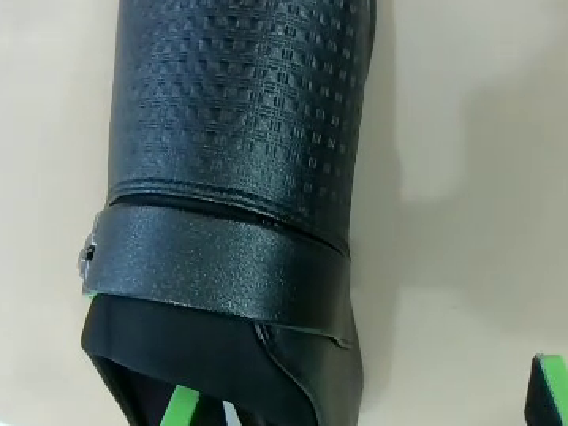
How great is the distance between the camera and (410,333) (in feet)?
0.736

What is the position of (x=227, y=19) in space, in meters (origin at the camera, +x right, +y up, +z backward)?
(-0.015, 0.049, -0.140)

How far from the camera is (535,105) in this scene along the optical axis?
17.2 centimetres

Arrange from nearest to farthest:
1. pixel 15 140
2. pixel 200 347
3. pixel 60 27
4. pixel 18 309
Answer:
pixel 200 347 → pixel 60 27 → pixel 15 140 → pixel 18 309

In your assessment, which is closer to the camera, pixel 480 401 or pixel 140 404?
pixel 140 404

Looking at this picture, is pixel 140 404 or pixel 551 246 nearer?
pixel 140 404

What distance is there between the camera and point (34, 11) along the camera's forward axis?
0.222 m

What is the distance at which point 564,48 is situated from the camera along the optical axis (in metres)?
0.161

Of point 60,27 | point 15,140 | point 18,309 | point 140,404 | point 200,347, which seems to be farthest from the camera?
point 18,309

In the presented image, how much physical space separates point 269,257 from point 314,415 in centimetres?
4.1

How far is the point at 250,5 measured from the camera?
0.139m

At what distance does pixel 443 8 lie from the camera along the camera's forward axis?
0.558 ft

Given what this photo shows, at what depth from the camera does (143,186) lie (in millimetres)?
143

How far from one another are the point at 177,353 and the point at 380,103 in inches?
4.27

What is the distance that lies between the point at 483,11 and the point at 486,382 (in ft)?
0.485

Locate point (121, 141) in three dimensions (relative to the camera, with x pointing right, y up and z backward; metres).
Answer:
(-0.045, 0.019, -0.155)

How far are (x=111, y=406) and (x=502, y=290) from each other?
229 millimetres

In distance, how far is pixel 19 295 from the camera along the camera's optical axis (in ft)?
0.984

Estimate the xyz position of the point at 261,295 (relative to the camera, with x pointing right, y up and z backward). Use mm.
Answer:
(-5, -19, -133)

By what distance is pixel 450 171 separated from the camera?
192mm

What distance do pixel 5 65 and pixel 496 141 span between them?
212 millimetres

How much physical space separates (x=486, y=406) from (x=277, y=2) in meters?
0.185

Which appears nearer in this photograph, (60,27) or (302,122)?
(302,122)
